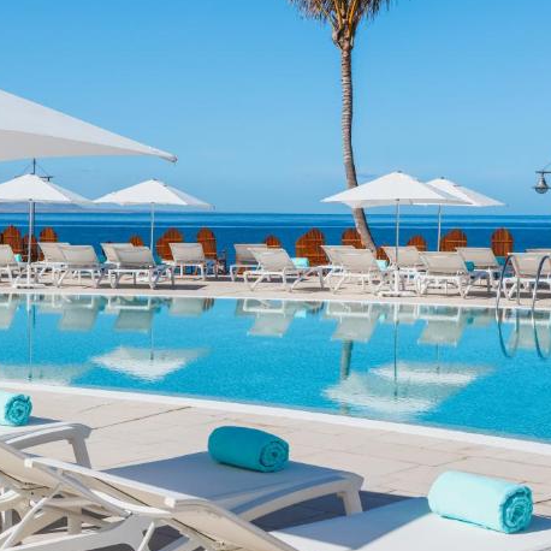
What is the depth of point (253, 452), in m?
4.398
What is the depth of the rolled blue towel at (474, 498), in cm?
357.2
